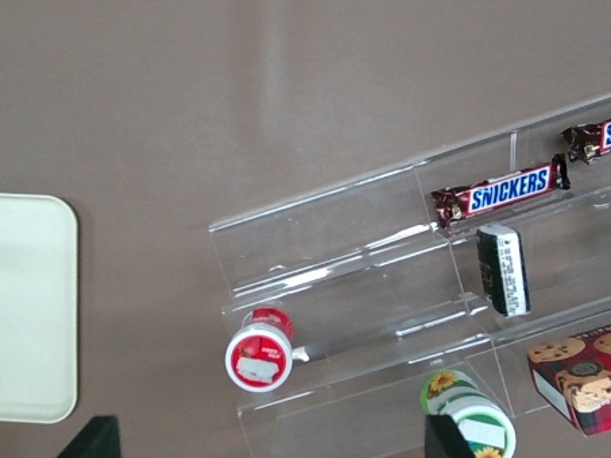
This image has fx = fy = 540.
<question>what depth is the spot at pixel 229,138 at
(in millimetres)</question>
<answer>about 580 millimetres</answer>
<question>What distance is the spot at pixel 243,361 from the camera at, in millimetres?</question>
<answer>about 431 millimetres</answer>
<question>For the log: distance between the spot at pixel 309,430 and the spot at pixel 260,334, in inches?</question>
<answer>about 5.7 inches</answer>
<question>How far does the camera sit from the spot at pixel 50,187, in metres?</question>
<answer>about 0.592 metres</answer>
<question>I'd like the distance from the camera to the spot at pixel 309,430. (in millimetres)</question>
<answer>about 508 millimetres</answer>
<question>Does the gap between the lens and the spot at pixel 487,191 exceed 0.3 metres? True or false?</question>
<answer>true</answer>
